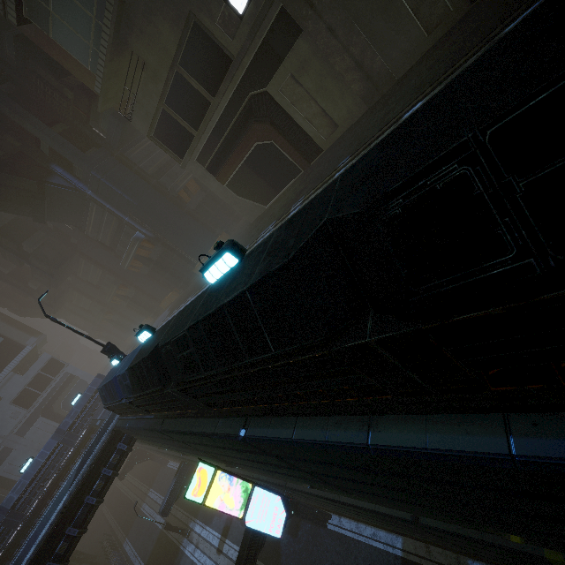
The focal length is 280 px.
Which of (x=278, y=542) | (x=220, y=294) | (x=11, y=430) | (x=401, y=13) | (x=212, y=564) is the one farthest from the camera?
(x=11, y=430)

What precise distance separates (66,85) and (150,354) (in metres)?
25.1

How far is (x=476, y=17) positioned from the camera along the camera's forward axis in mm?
9391

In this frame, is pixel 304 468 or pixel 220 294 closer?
pixel 220 294

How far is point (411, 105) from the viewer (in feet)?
30.2

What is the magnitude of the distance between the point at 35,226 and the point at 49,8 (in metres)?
23.6

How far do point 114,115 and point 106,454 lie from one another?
2390 cm

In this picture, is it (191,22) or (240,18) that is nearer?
(240,18)

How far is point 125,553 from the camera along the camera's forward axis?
32.0 m

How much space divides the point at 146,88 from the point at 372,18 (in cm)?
1265

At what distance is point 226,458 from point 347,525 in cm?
1007

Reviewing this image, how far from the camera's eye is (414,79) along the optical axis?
10633mm

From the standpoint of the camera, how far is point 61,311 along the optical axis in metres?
51.2

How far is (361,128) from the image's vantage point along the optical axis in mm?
12555

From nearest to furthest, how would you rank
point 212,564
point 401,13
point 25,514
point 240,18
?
point 401,13 < point 240,18 < point 212,564 < point 25,514

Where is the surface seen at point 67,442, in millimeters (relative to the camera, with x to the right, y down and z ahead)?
(-19868, 14809, 26109)

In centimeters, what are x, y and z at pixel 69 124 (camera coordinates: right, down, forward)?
(-1751, -1294, 2320)

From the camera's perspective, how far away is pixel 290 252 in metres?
3.11

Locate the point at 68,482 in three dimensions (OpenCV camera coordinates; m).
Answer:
(-12.69, 11.86, 16.75)

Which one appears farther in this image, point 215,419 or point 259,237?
point 259,237

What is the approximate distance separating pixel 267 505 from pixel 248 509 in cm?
90

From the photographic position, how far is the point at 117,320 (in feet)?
153

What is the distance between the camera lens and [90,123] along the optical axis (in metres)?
23.4
